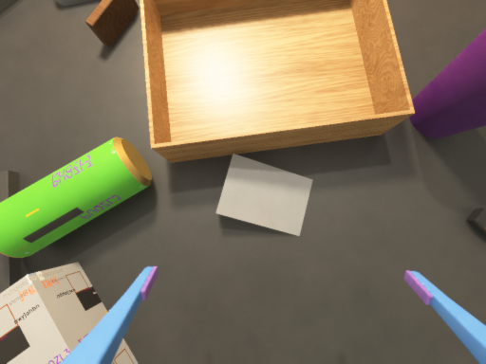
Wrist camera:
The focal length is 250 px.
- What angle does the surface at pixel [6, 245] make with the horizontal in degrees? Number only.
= 39
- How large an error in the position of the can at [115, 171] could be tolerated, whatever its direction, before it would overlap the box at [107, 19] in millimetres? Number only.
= 123
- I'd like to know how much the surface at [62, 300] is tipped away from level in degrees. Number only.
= 90
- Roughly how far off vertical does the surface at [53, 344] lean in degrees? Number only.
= 90
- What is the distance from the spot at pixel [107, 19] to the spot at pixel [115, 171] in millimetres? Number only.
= 175
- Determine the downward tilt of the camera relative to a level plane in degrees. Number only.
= 81
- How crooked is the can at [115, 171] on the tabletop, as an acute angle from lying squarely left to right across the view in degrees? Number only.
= 31
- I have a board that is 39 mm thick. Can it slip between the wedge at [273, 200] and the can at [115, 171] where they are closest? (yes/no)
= Yes
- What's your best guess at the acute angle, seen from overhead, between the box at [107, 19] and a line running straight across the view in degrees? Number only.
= 58
